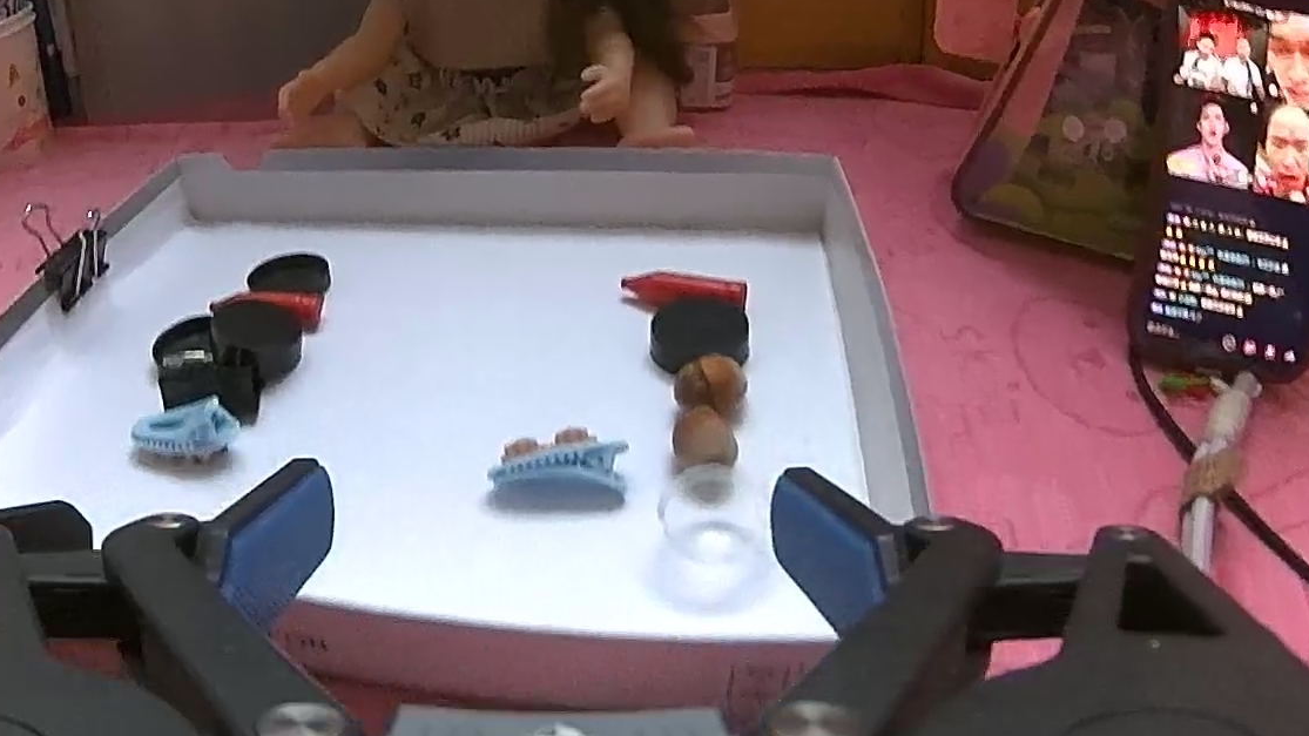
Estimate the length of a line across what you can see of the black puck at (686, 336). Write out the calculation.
Physical span ≈ 3.2 cm
Opposite edges: (650, 336), (748, 336)
Apparent span = 748 - 650 = 98 px
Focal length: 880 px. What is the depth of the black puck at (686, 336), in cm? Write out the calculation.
Depth = focal length × physical span / apparent span = 880 × 3.2 / 98 = 28.7 cm
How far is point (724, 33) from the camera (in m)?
0.45
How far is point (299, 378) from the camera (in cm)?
29.4
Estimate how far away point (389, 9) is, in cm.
45.7
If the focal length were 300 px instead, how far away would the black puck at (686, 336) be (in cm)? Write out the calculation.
Depth = focal length × physical span / apparent span = 300 × 3.2 / 98 = 9.8 cm
